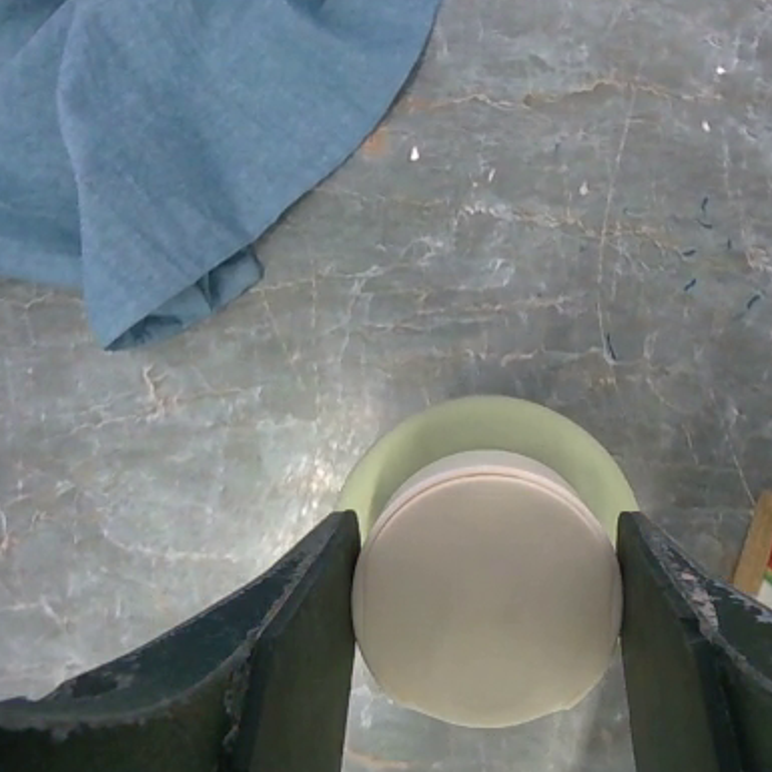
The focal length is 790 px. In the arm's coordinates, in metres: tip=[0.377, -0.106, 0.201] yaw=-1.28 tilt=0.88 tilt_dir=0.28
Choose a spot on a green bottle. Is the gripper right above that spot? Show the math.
Green bottle: at (486, 418)
Where the gripper would land: (489, 530)
Offset right in the picture ≈ -0.001 m
Offset up in the picture ≈ 0.022 m
Picture right, in the arm's axes = (cos(yaw), sin(yaw)) = (cos(-1.28), sin(-1.28)) = (0.287, -0.958)
Picture up, in the arm's axes = (-sin(yaw), cos(yaw)) = (0.958, 0.287)
Move = offset right × picture right + offset up × picture up = -0.001 × (0.287, -0.958) + 0.022 × (0.958, 0.287) = (0.021, 0.007) m
Target = tip + move = (0.377, -0.106) + (0.021, 0.007) = (0.398, -0.099) m
Length of the move = √(0.021² + 0.007²) = 0.022 m
Lined up (within 0.02 m)? 0.022 ≥ 0.02, so no
